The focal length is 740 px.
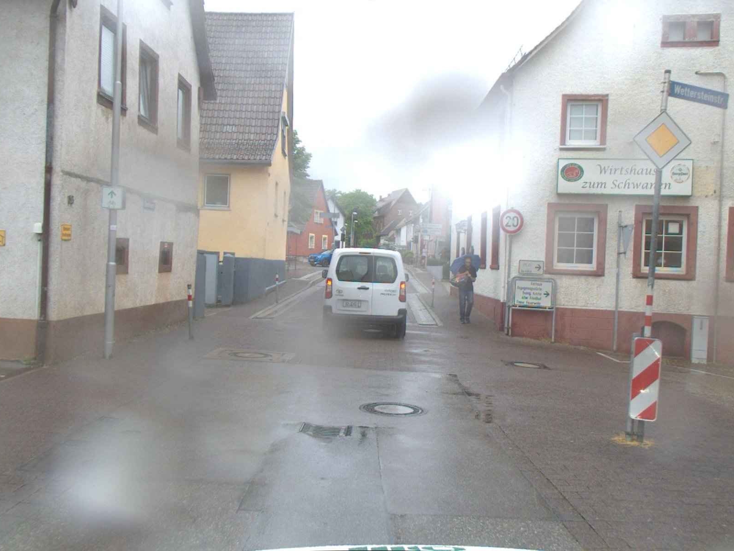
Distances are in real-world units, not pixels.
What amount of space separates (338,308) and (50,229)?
641 centimetres

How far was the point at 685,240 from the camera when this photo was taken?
17.2 metres

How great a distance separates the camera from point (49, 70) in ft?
32.7

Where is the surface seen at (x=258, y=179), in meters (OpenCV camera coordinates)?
(-3.79, -3.19, 25.88)

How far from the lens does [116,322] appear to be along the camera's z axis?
10752 mm

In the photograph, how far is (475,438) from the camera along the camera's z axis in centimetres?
743

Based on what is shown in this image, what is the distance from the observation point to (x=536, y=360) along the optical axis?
752 cm

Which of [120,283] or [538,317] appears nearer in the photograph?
[538,317]

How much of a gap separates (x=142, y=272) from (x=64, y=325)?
315 centimetres

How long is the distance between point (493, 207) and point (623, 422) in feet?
45.7

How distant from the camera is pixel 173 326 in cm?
1307

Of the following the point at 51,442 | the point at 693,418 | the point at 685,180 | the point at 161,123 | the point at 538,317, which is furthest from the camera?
the point at 685,180

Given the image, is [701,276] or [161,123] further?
[701,276]

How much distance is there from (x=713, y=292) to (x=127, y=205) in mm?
13059

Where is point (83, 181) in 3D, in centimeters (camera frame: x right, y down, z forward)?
(-399, -126, 1043)

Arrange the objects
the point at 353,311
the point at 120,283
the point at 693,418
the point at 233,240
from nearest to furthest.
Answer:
the point at 693,418
the point at 120,283
the point at 353,311
the point at 233,240

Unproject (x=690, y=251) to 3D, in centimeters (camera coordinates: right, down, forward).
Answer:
(749, -53, 1713)

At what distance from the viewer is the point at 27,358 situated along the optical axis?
32.9 feet

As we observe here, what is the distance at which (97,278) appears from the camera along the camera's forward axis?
36.8ft

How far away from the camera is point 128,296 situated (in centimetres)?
1259

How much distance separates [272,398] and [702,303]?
40.1ft

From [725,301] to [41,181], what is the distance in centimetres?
1447

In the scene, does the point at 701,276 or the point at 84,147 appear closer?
the point at 84,147
